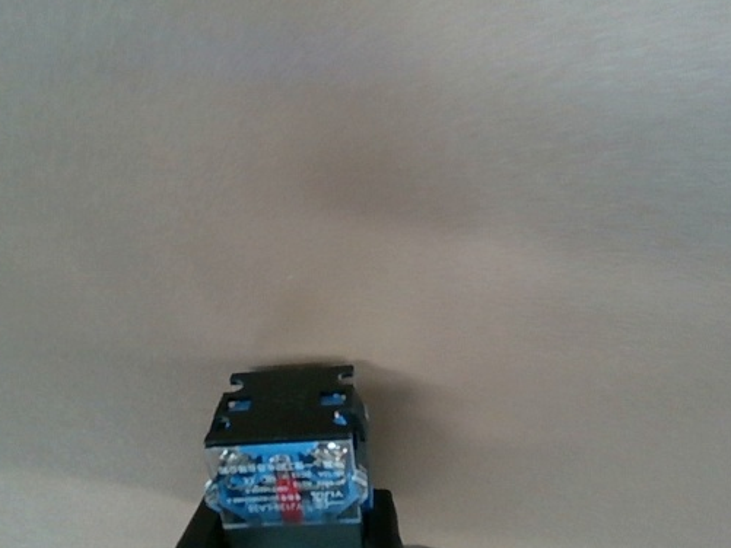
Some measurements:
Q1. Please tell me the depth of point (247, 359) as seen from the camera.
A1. 5.7 inches

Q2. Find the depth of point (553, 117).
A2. 4.7 inches

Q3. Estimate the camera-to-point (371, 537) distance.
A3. 5.1 inches

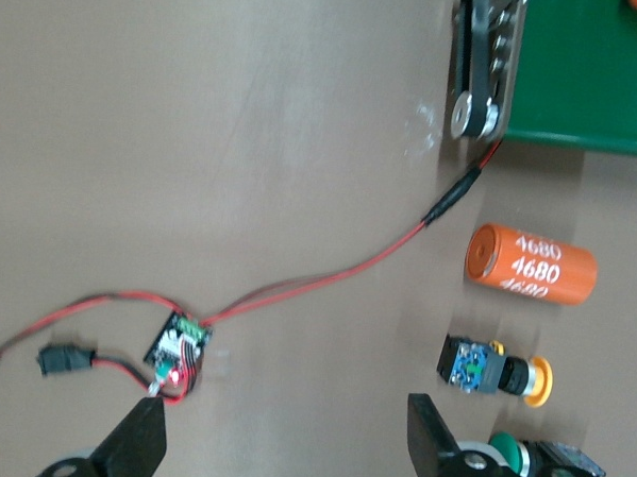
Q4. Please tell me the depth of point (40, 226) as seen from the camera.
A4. 12.2 inches

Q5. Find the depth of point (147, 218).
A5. 12.4 inches

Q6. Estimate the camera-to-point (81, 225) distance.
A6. 12.3 inches

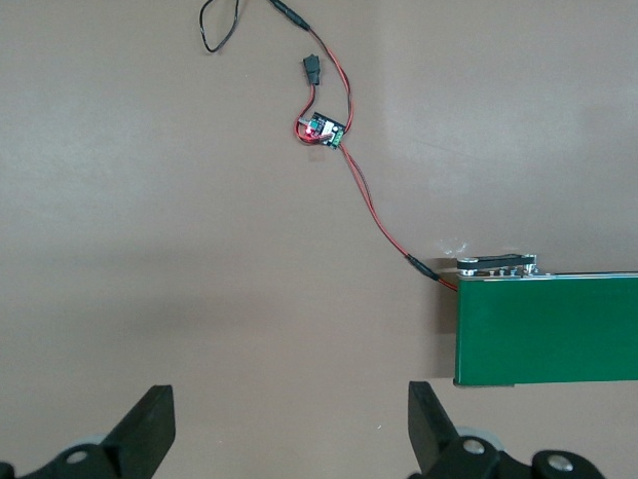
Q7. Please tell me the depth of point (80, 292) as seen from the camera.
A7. 23.1 inches

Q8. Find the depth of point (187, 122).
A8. 22.0 inches

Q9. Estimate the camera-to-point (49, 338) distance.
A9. 23.4 inches

